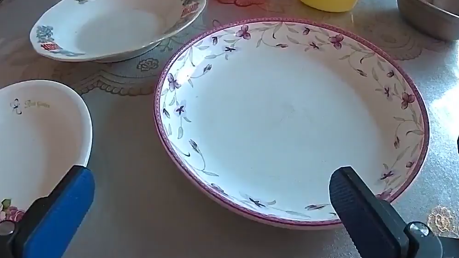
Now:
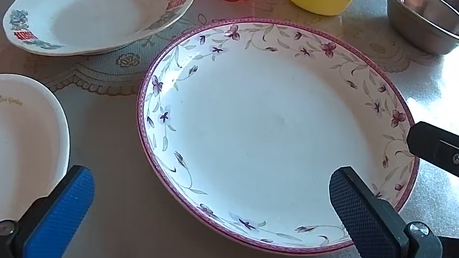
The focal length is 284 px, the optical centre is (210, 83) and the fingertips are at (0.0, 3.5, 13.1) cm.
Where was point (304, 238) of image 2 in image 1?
[314, 215]
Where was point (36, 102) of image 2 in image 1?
[63, 104]
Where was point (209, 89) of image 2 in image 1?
[223, 85]
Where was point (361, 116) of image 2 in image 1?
[371, 101]
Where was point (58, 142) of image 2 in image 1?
[81, 138]
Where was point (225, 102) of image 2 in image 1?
[238, 95]
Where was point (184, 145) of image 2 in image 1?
[198, 134]
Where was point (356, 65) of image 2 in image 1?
[364, 54]
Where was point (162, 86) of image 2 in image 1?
[177, 83]
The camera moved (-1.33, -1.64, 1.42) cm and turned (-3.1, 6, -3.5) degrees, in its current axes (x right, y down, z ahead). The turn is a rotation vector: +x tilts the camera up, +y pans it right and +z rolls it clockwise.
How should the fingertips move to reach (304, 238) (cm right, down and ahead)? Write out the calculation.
Match in image 1: (314, 215)
Lens distortion: too large to triangulate
Estimated depth ≈ 13.0 cm
Right of the camera ≈ 5.1 cm
Down from the camera ≈ 8.3 cm
From the fingertips = (right, down, depth) - fingertips = (5.1, 8.3, 13.0) - (0.0, 3.5, 13.1) = (5.1, 4.8, -0.1) cm
Between the fingers? no
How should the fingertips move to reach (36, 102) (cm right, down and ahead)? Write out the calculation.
Match in image 1: (63, 104)
Lens distortion: too large to triangulate
Estimated depth ≈ 17.2 cm
Right of the camera ≈ -12.2 cm
Down from the camera ≈ 1.3 cm
From the fingertips = (right, down, depth) - fingertips = (-12.2, 1.3, 17.2) - (0.0, 3.5, 13.1) = (-12.2, -2.2, 4.1) cm
Between the fingers? no
